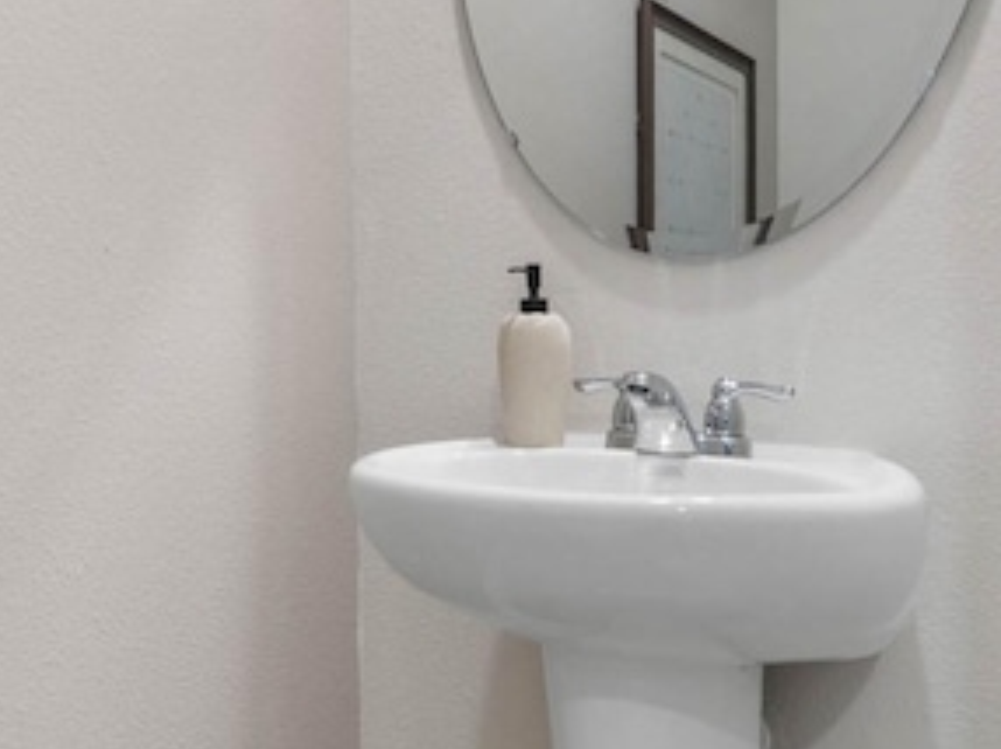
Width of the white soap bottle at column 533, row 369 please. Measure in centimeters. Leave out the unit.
7.8
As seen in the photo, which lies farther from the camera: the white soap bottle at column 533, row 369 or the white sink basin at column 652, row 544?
white soap bottle
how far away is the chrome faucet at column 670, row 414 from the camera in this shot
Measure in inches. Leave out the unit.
56.6
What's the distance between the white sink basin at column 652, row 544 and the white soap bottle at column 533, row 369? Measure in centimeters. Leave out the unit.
38.8
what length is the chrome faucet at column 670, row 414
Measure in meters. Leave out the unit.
0.222
